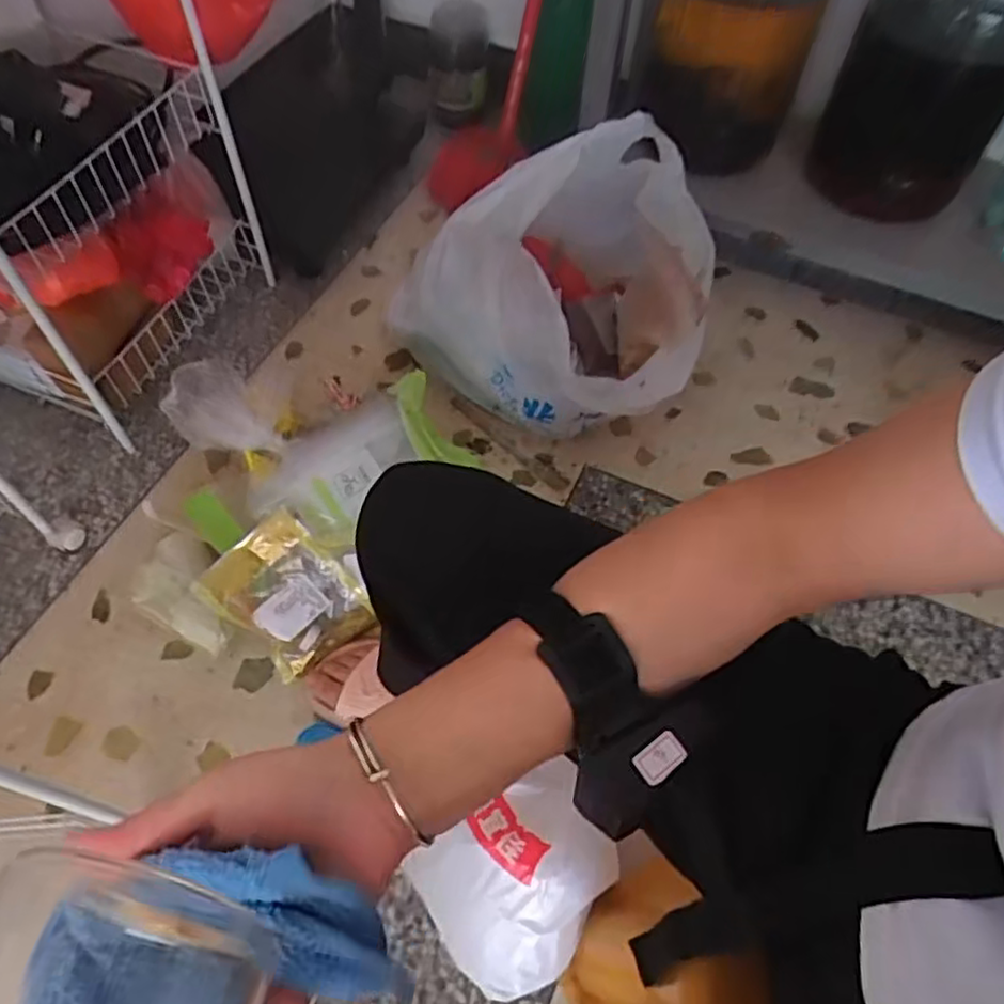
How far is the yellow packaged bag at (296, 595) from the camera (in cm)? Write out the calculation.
Edge pixels: (246, 535), (347, 643)
True size ≈ 16.8 cm
Size in the image = √((347 − 246)² + (643 − 535)²) = 148 px
Focal length ≈ 740 px
Depth = focal length × true size ÷ size in the image = 740 × 16.8 ÷ 148 = 84.0 cm
